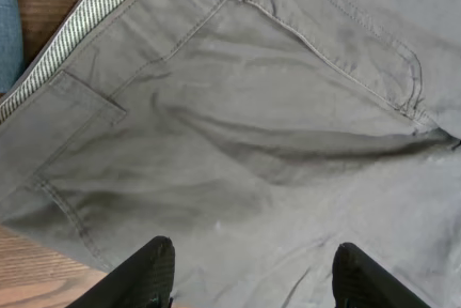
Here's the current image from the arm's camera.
Would you need to slide right to line up with the grey cloth at pixel (322, 98)?
[1] Yes
[2] No
1
How far does the TCP still need to travel forward to reach the level of the grey cloth at pixel (322, 98)?
[1] 7.4 inches
[2] 15.0 inches
1
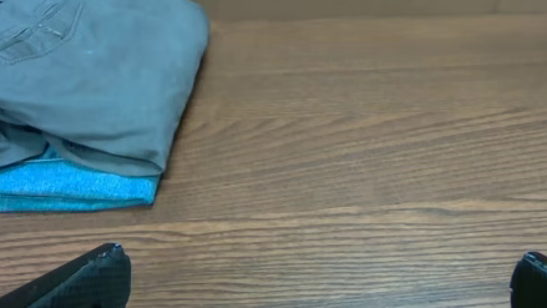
Would you need to slide right to line up with the pocket at pixel (44, 36)?
[1] Yes
[2] No
2
How far does the TCP still need to travel forward to reach the level of the light-blue cloth at pixel (44, 185)?
[1] 13.9 inches
[2] 6.7 inches
2
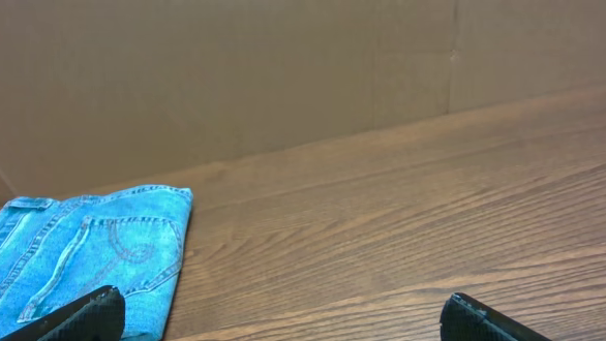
Would you need to slide right to line up with the light-blue cloth at pixel (58, 248)?
[1] Yes
[2] No
2
How far does the TCP still need to travel forward to reach the level of the pocket at pixel (122, 253)?
[1] 36.8 inches
[2] 76.2 inches
[3] 8.6 inches
[4] 17.8 inches
3
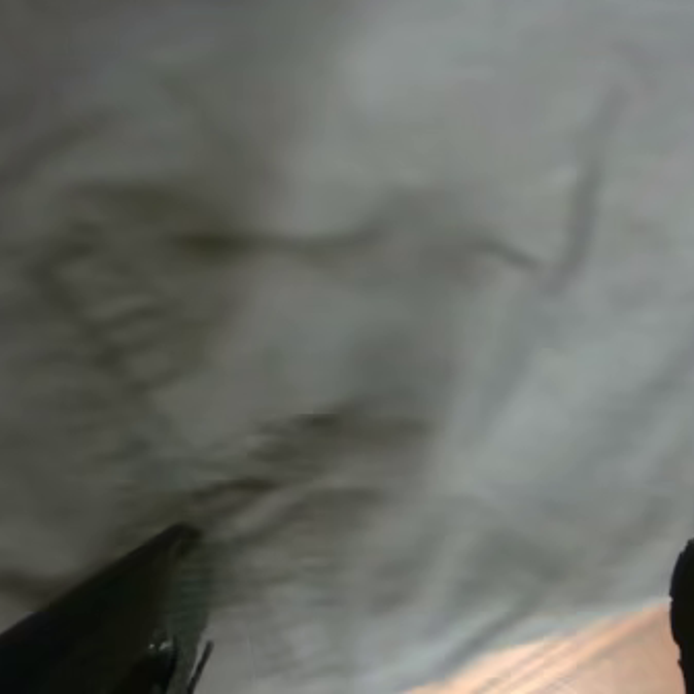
How far does the TCP still need to travel forward to reach the level of the grey cloth at pixel (470, 270)?
[1] 6.9 inches
[2] 4.6 inches
[3] 3.1 inches
[4] 10.3 inches
2
